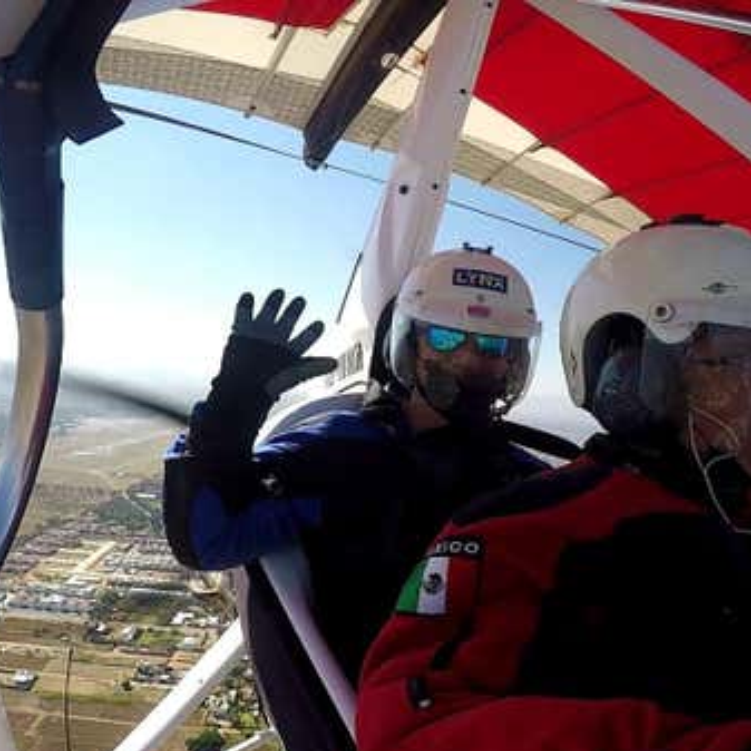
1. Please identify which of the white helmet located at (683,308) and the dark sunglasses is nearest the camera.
the white helmet
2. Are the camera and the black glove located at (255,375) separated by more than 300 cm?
nope
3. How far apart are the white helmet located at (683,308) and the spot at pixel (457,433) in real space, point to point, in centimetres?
59 cm
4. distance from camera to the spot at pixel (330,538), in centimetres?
146 cm
